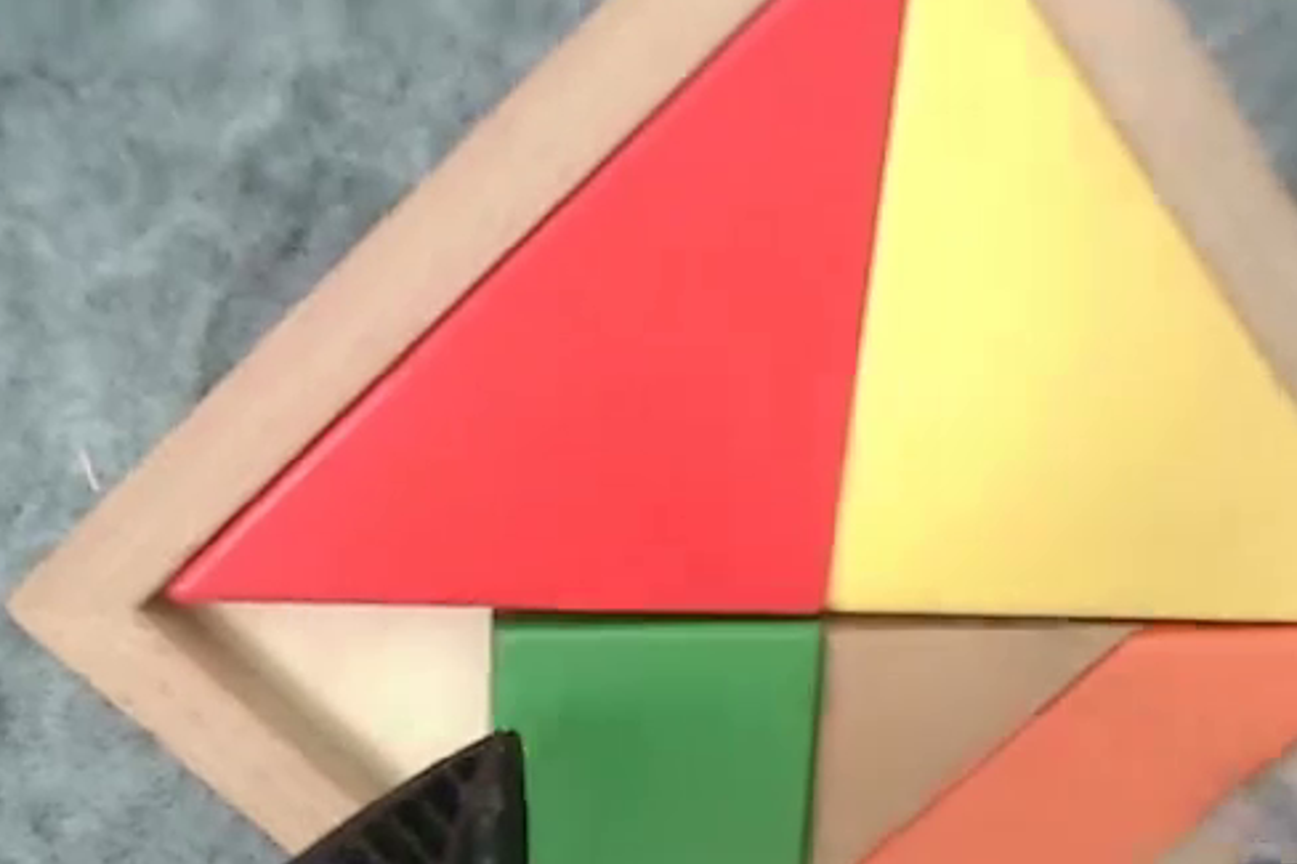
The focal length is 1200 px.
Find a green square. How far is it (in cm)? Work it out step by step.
Pixel: (655, 761)
Endpoints: (527, 768), (811, 768)
Apparent size = 811 − 527 = 284 px
Actual size ≈ 3.3 cm
Distance = focal length × actual size ÷ apparent size = 1200 × 3.3 ÷ 284 = 13.9 cm
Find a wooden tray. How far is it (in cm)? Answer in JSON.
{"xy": [389, 309], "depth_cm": 11.9}
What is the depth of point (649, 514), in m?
0.13
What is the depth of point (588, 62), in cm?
11.2
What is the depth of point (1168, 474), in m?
0.13
